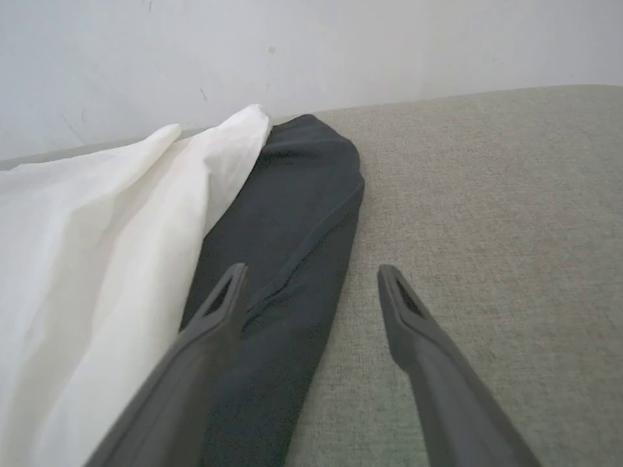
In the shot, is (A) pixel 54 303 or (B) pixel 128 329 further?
(A) pixel 54 303

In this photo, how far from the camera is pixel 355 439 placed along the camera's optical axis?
11.9 cm

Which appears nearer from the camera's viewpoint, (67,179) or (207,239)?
(207,239)

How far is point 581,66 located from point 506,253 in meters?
0.475

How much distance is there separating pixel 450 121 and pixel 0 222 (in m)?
0.390

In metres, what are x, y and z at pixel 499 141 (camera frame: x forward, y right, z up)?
(0.245, 0.146, 0.071)

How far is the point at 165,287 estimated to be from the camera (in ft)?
0.506

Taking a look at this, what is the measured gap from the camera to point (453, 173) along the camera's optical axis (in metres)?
0.220

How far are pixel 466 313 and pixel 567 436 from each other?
0.054 metres

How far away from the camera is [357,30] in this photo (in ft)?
1.427

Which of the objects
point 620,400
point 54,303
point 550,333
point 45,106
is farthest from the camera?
point 45,106

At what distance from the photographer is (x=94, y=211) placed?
0.683 feet

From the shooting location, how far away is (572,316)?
13.7 centimetres

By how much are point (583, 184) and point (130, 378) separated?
268 mm

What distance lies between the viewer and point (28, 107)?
54.5 centimetres

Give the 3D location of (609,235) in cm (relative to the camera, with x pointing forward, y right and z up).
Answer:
(16.4, 15.8, -0.1)

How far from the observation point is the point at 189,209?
0.185 m

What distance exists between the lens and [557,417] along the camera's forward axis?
0.113 m

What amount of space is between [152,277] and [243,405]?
0.076 metres

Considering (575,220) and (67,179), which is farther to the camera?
(67,179)

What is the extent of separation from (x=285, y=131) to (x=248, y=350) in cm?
21.6

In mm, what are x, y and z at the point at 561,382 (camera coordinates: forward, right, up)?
(120, 97, -58)

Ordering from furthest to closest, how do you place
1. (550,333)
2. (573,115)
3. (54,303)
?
(573,115), (54,303), (550,333)
